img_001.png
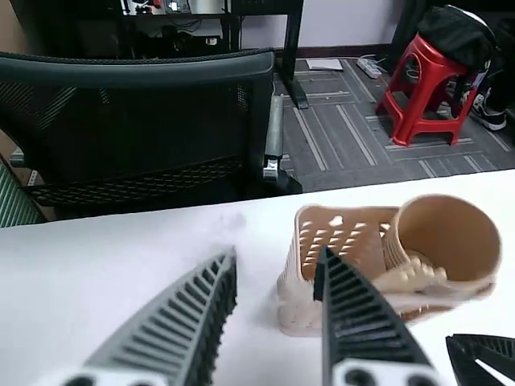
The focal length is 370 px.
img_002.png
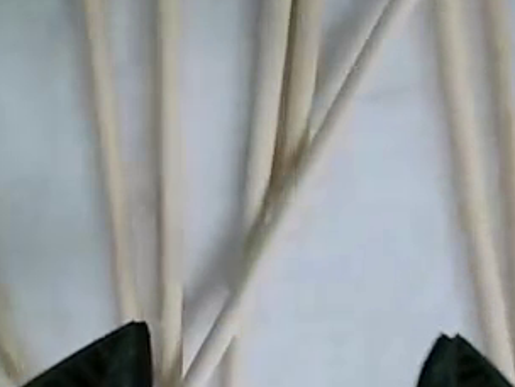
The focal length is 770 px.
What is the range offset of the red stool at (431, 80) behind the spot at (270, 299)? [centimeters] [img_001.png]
about 100.1 centimeters
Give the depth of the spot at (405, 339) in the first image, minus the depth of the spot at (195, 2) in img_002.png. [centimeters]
-9.9 centimeters
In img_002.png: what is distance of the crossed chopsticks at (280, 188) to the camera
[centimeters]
about 19.4 centimeters
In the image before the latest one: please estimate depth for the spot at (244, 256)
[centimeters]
about 43.2 centimeters
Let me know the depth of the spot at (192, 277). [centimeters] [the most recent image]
about 19.7 centimeters
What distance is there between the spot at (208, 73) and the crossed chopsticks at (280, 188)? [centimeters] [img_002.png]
about 3.4 centimeters
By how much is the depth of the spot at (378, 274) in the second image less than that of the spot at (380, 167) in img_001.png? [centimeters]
126.3 centimeters
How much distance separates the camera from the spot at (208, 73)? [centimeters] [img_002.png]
about 18.6 centimeters
